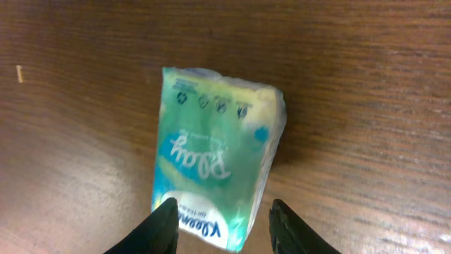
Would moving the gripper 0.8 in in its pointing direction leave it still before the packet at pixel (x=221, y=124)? No.
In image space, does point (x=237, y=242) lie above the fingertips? No.
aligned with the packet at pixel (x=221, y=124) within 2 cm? No.
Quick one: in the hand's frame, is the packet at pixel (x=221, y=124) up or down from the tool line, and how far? 1.4 in up.
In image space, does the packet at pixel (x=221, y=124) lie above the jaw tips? Yes.
